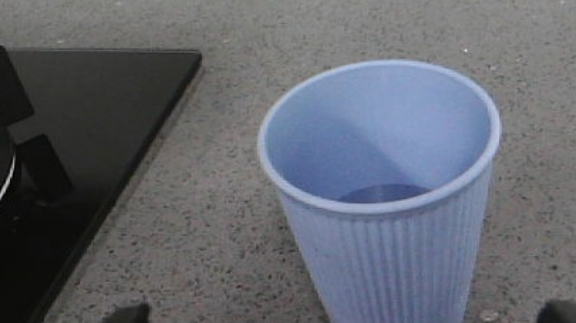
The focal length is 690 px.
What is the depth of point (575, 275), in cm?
31.5
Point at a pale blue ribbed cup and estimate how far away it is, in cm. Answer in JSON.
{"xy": [379, 150], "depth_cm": 28.5}
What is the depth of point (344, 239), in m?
0.22
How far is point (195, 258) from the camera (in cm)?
34.9
